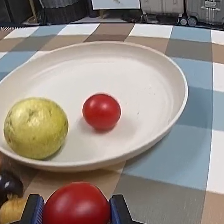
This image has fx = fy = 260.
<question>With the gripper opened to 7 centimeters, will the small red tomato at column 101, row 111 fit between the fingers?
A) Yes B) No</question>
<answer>A</answer>
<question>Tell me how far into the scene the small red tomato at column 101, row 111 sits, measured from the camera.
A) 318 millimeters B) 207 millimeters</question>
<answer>B</answer>
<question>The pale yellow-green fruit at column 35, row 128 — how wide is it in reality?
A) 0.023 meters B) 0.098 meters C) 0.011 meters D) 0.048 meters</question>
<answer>D</answer>
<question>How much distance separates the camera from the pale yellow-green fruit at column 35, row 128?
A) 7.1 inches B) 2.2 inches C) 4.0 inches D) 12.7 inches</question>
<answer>A</answer>
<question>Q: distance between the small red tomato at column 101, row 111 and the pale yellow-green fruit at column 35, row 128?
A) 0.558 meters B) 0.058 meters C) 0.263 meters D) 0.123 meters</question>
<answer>B</answer>
